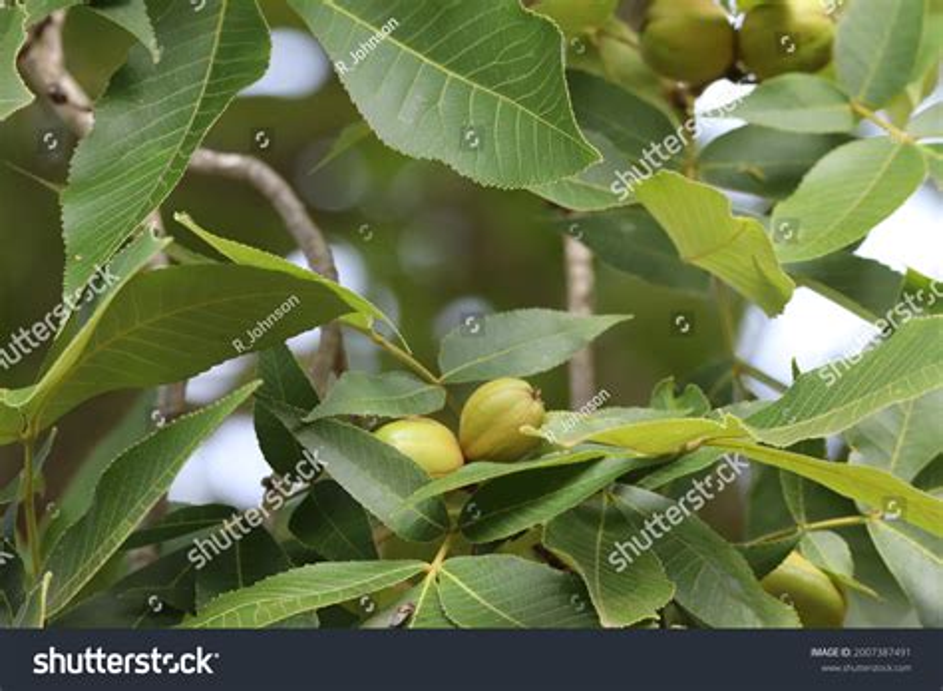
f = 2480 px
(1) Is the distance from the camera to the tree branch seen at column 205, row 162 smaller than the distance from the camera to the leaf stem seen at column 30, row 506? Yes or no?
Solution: No.
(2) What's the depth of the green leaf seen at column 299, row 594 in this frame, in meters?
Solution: 0.823 m.
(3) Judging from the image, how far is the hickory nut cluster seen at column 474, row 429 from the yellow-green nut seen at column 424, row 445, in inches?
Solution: 0.9 in.
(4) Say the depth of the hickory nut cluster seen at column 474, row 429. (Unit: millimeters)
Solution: 919 mm.
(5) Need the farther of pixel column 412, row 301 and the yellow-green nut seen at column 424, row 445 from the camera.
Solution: Pixel column 412, row 301.
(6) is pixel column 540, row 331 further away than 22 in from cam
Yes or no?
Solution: Yes.
